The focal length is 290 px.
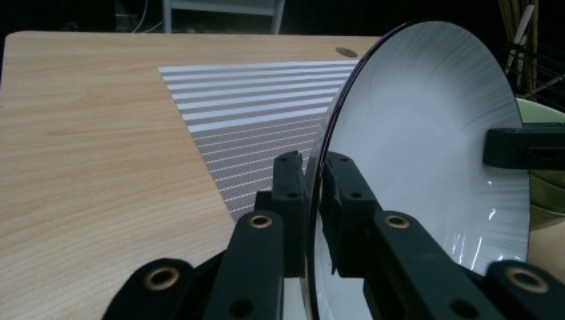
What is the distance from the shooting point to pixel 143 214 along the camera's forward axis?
23.3cm

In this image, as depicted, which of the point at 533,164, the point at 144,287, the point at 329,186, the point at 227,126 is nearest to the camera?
the point at 144,287

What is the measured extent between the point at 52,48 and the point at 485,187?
0.50m

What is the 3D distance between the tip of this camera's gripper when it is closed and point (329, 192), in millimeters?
26

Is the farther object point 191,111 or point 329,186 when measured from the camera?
point 191,111

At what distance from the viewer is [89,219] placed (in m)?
0.22

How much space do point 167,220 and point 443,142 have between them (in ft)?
0.68

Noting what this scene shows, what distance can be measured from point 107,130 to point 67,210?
100 mm

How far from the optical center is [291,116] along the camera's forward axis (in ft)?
1.26

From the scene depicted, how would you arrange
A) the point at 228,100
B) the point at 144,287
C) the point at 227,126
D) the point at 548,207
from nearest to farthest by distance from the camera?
1. the point at 144,287
2. the point at 548,207
3. the point at 227,126
4. the point at 228,100

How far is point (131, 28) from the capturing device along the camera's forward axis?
1.80 meters

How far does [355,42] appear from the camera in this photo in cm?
67.8

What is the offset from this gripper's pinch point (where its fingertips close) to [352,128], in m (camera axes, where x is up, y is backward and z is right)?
(0.023, -0.026, 0.024)

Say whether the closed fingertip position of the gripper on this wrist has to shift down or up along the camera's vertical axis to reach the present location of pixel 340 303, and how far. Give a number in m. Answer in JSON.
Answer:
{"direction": "down", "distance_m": 0.043}

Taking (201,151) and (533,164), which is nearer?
(533,164)

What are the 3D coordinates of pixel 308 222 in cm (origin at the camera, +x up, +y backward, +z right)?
(-1.8, -8.5, 0.7)

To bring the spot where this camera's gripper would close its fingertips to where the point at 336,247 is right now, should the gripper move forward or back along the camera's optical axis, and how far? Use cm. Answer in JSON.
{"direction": "back", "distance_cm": 3.5}

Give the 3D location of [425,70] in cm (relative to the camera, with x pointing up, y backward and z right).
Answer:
(4.9, -15.4, 7.6)

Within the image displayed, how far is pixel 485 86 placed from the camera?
0.564 ft

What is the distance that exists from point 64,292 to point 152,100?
0.737 feet

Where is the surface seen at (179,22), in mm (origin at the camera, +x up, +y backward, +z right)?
(979, -2027, -733)

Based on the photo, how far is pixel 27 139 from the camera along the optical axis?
26.2cm

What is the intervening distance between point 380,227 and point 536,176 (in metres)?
0.26

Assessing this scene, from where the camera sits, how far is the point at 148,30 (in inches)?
71.49

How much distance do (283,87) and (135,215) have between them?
284mm

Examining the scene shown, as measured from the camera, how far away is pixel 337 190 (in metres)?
0.08

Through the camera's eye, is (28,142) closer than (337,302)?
No
